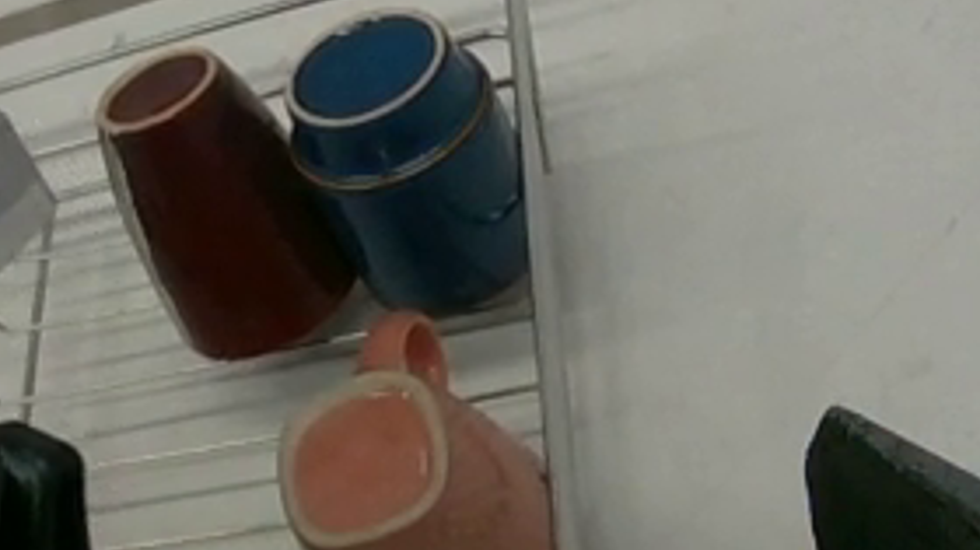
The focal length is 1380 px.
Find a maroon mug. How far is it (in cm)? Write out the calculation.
Pixel: (250, 267)
Edges: (147, 62), (288, 344)
Span in the image = √((288 − 147)² + (344 − 62)²) = 315 px
True span ≈ 9.8 cm
Depth = focal length × true span ÷ span in the image = 1380 × 9.8 ÷ 315 = 42.9 cm
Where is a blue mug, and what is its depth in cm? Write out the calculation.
Pixel: (404, 141)
Edges: (346, 26), (484, 302)
Span in the image = √((484 − 346)² + (302 − 26)²) = 309 px
True span ≈ 9.4 cm
Depth = focal length × true span ÷ span in the image = 1380 × 9.4 ÷ 309 = 42.0 cm
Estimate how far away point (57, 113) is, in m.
0.59
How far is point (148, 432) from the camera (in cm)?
49.4
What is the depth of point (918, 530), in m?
0.12
